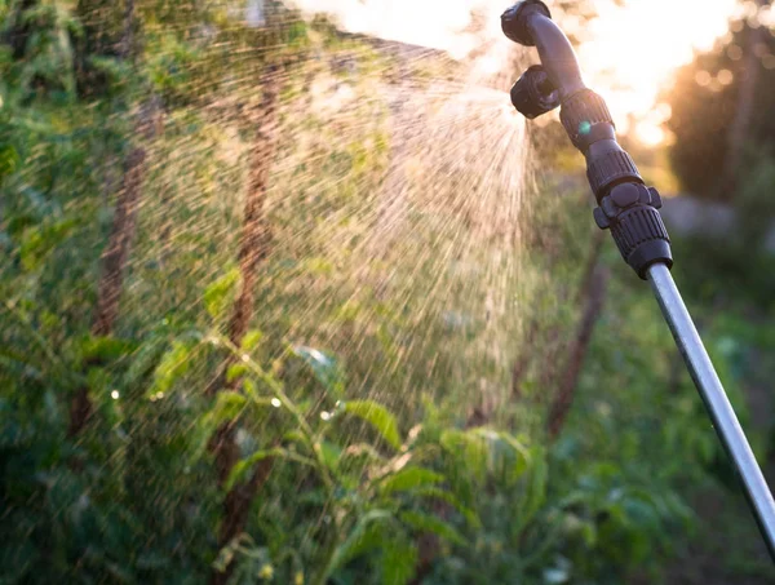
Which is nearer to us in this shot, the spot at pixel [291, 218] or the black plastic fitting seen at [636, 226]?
the black plastic fitting seen at [636, 226]
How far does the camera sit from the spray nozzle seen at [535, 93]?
706 millimetres
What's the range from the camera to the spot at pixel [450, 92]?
974 millimetres
